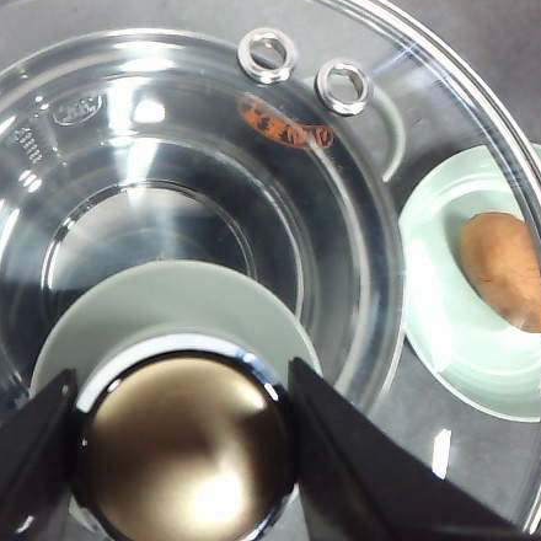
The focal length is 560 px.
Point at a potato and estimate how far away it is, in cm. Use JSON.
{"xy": [499, 263], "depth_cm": 38.5}
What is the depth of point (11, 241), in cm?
33.5
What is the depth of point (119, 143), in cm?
35.0
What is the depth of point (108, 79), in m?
0.299
